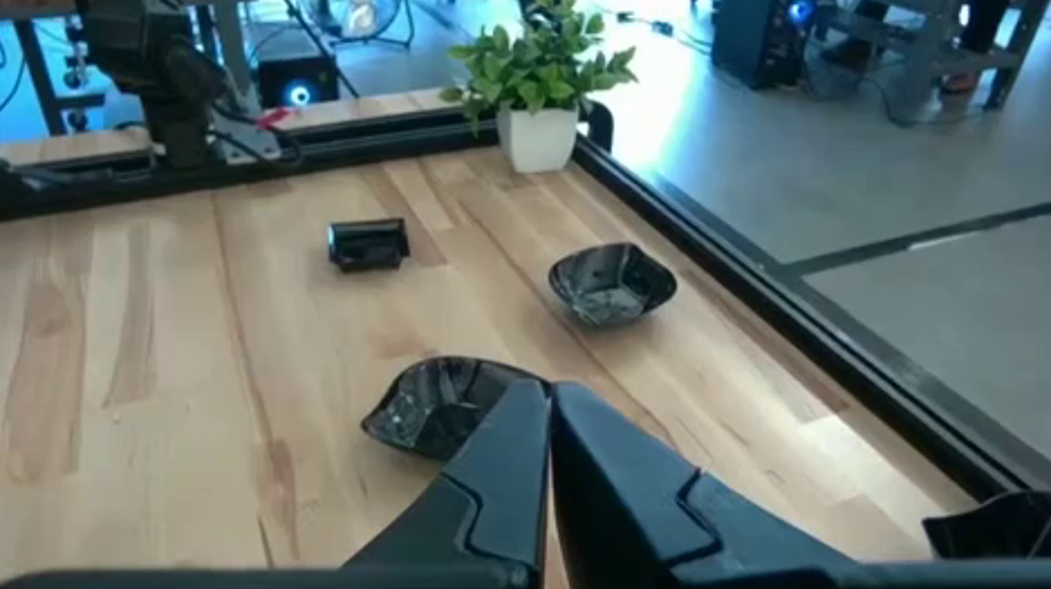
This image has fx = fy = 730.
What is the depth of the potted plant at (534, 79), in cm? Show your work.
Real size ~ 13.1 cm
Edges: (498, 117), (598, 14)
Size in pixels = sqrt((598 - 498)**2 + (117 - 14)**2) = 144 px
Depth = focal length * real size / size in pixels = 730 * 13.1 / 144 = 66.4 cm
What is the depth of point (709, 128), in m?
3.079
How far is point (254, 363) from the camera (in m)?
0.477
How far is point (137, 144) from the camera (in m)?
0.746
